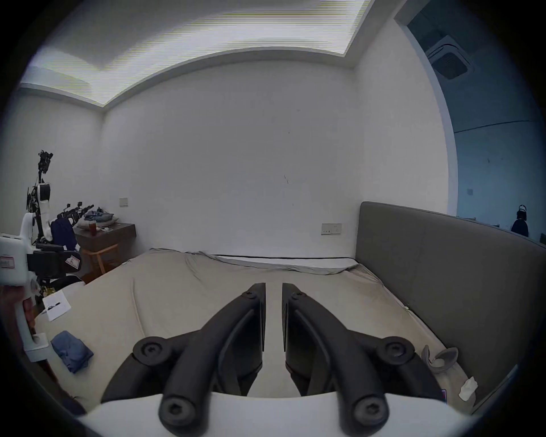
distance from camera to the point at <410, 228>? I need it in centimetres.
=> Depth: 64.0 cm.
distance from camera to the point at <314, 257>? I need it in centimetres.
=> Depth: 135.9 cm.
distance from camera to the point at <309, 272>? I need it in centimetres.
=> Depth: 108.8 cm.
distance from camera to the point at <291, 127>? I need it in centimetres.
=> Depth: 117.8 cm.
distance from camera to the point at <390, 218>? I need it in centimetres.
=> Depth: 82.6 cm.
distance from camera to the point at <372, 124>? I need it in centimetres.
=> Depth: 104.5 cm.
